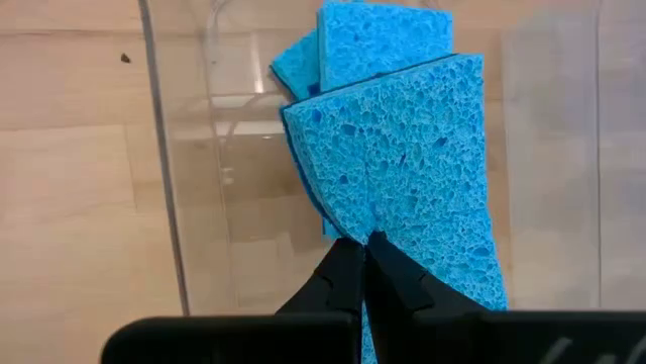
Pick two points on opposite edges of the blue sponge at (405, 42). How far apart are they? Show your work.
Real size ~ 5.6 cm
Edge pixels: (319, 46), (453, 41)
Apparent size = sqrt((453 - 319)**2 + (46 - 41)**2) = 134 px
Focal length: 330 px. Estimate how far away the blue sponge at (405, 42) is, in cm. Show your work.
Distance from the camera = focal length * real size / apparent size = 330 * 5.6 / 134 = 13.8 cm
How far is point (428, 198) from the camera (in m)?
0.108
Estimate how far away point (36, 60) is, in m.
0.161
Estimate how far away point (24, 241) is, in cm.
16.5
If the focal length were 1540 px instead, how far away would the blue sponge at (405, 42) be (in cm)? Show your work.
Distance from the camera = focal length * real size / apparent size = 1540 * 5.6 / 134 = 64.4 cm
